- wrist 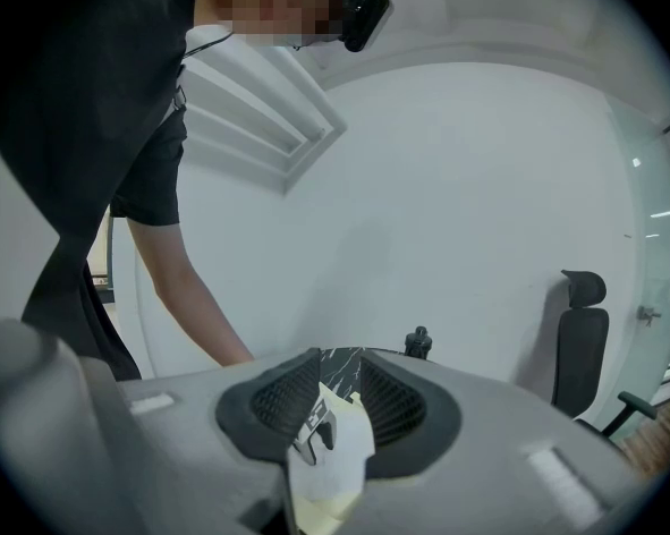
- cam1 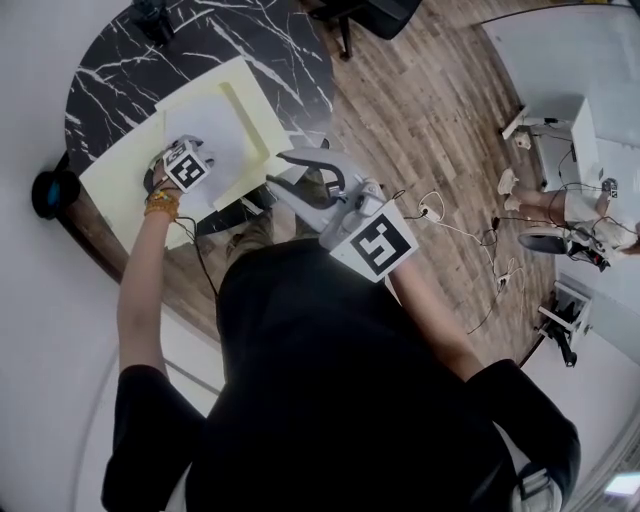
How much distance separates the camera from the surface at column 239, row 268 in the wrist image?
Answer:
roughly 107.2 cm
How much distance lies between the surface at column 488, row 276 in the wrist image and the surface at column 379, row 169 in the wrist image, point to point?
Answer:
roughly 83.9 cm
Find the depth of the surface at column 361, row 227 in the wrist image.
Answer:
roughly 100.4 cm
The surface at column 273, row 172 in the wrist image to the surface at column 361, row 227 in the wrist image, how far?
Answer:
roughly 85.5 cm
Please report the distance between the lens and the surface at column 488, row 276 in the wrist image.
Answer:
roughly 67.3 cm
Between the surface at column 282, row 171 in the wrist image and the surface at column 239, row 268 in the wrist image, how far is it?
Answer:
roughly 86.2 cm
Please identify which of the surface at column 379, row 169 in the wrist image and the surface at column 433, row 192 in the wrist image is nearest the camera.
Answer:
the surface at column 433, row 192 in the wrist image
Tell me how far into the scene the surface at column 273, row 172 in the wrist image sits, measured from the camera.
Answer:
roughly 122.5 cm
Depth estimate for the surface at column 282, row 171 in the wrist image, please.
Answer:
roughly 129.3 cm
